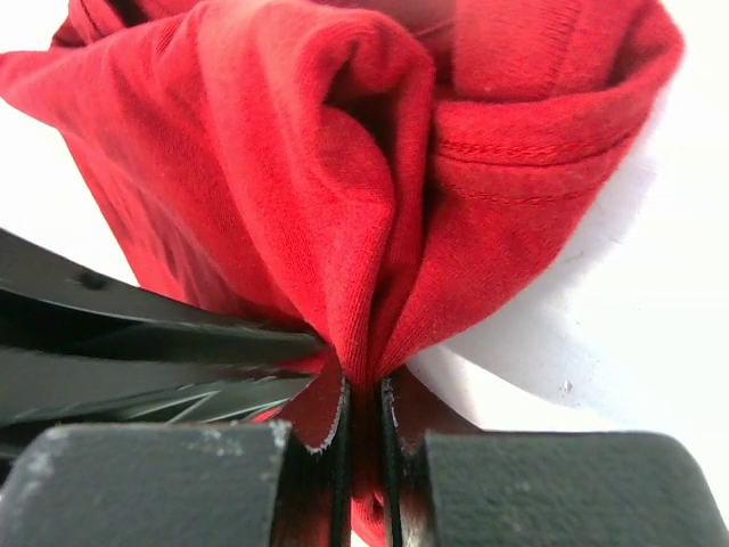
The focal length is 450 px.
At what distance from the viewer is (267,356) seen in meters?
0.166

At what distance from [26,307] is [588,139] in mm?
161

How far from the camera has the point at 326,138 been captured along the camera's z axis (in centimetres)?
9.1

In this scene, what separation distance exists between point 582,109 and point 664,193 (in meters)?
0.020

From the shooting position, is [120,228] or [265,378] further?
[120,228]

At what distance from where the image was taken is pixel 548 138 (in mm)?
78

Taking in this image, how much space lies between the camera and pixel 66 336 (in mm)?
150

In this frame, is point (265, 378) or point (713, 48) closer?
point (713, 48)

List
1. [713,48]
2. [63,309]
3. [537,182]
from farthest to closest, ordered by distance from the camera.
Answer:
[63,309], [537,182], [713,48]

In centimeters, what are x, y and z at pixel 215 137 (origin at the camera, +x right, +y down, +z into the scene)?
(-4.1, -3.9, 12.2)

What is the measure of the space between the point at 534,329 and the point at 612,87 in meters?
0.055

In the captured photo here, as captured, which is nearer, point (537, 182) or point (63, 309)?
point (537, 182)

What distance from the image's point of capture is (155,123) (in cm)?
13.0

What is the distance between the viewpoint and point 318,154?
0.302 feet

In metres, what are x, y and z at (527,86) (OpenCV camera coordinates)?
(0.029, -0.035, 0.079)

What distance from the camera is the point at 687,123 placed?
68 mm

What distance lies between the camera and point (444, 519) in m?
0.032

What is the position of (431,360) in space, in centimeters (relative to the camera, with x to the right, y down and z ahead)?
(2.0, 2.5, 13.9)

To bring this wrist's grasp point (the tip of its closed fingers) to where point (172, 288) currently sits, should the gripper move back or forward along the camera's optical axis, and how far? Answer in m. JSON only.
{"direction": "forward", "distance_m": 0.063}

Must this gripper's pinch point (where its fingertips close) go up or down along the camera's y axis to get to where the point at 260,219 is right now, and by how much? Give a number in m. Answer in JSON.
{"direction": "up", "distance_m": 0.034}

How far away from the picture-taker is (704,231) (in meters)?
0.073

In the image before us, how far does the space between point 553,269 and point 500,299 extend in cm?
1.3

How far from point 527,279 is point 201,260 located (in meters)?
0.127

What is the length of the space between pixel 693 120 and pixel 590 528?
2.61 inches

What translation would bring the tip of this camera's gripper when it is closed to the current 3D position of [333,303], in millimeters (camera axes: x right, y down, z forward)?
(-6, -13, -43)

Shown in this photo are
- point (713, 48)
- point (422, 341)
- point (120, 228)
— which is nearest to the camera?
point (713, 48)

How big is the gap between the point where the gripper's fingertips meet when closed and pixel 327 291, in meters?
0.044
